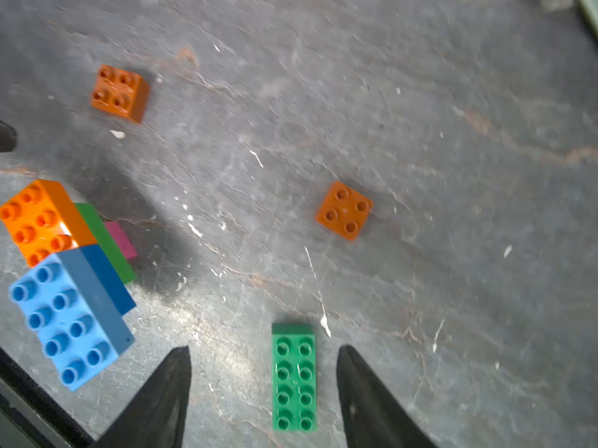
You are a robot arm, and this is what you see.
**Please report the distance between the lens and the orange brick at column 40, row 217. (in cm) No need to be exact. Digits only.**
17

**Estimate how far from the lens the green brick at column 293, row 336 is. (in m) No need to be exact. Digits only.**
0.20

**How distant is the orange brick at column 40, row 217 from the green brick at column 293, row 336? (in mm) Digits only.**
180

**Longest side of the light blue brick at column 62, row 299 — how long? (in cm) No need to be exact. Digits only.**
6

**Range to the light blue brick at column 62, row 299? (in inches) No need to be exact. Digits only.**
6

